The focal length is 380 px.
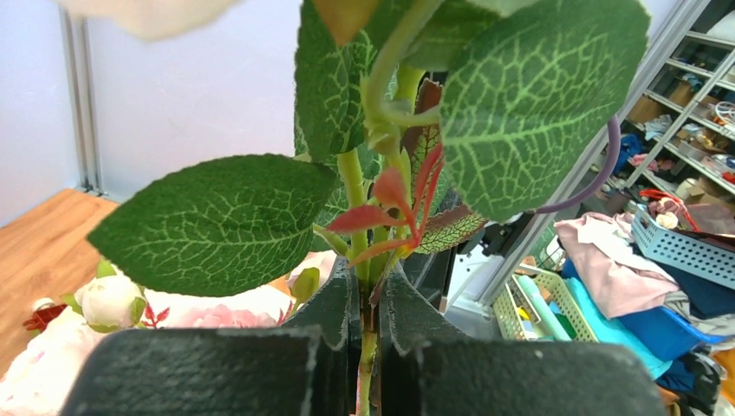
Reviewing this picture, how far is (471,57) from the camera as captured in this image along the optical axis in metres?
0.061

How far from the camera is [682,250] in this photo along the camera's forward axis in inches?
34.19

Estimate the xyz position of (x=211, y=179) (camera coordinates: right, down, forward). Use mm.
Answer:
(-34, -7, 78)

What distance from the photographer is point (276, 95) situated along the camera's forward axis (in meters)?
0.761

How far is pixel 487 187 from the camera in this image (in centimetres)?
7.2

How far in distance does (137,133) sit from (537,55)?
0.961 metres

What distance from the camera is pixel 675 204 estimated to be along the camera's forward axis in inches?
35.59

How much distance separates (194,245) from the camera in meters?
0.082

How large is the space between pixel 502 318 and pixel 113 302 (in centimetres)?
88.2

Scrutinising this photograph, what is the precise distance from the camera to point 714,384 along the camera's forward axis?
0.843m

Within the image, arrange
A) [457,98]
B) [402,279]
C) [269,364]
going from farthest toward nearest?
[402,279], [457,98], [269,364]

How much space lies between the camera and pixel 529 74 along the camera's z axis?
63 mm

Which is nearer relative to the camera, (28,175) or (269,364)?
(269,364)

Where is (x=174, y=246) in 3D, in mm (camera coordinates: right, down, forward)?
(-43, 8, 80)

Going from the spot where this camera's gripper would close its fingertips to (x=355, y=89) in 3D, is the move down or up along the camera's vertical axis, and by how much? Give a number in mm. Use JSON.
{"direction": "up", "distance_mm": 45}

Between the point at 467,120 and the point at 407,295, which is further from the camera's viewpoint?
the point at 407,295

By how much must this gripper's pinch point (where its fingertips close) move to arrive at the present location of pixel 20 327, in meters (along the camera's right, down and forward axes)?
(-0.552, 0.164, 0.431)

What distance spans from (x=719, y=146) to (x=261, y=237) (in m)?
5.208

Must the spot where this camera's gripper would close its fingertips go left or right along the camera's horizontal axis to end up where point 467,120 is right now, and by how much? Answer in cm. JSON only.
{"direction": "right", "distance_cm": 1.7}

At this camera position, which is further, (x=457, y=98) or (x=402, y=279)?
(x=402, y=279)

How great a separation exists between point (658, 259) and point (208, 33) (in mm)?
1126

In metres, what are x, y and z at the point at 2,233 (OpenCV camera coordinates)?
(-0.701, 0.041, 0.698)

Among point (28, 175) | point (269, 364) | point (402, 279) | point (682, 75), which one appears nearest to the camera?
point (269, 364)

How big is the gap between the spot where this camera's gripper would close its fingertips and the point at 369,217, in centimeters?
5.6

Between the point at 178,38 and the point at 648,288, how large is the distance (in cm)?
115.9

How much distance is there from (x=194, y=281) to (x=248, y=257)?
1.3 cm

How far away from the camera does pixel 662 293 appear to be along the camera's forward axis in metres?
0.859
